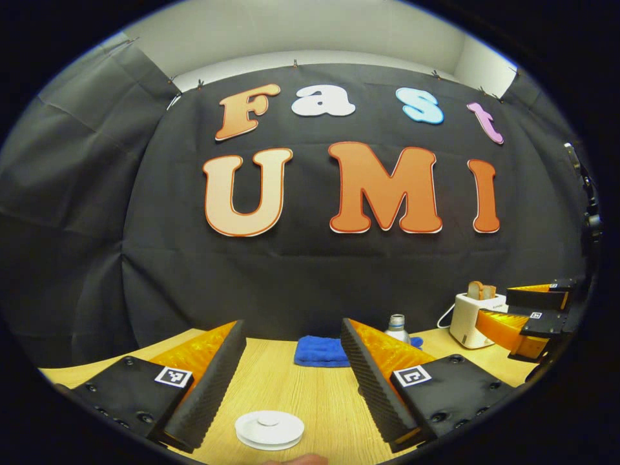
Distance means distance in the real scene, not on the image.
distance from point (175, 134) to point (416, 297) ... 1151 millimetres
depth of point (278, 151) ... 639 millimetres
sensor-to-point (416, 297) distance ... 561 millimetres
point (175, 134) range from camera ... 651 millimetres
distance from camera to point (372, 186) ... 603 millimetres
